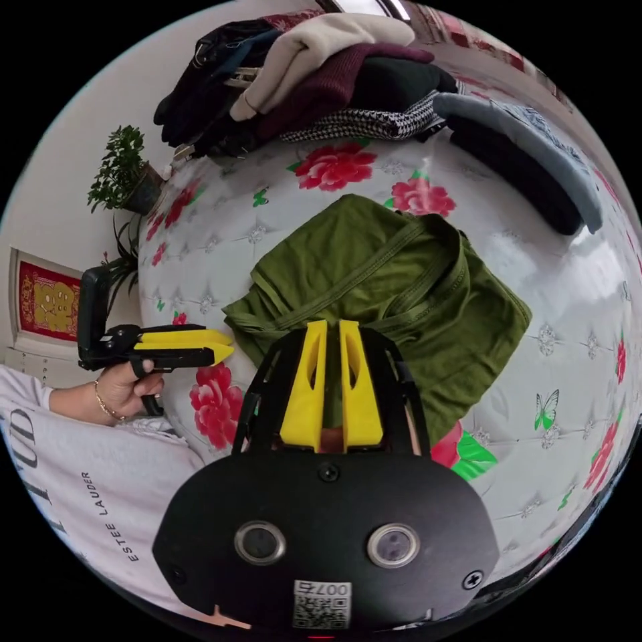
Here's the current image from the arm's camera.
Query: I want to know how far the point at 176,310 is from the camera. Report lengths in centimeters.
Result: 31.5
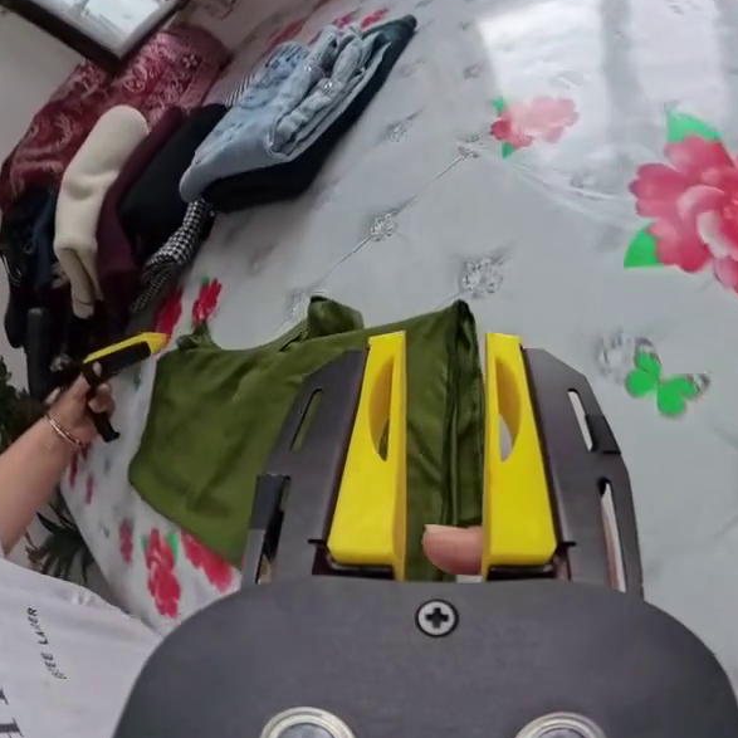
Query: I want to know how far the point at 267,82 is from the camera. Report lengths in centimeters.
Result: 43.4
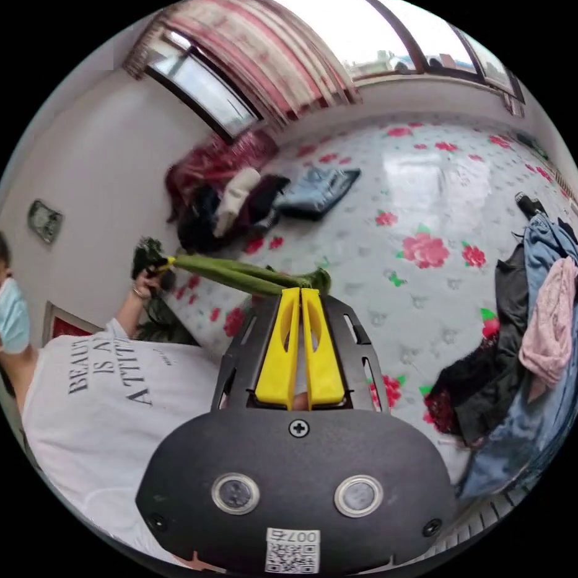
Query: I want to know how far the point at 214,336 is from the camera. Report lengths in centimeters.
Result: 69.8
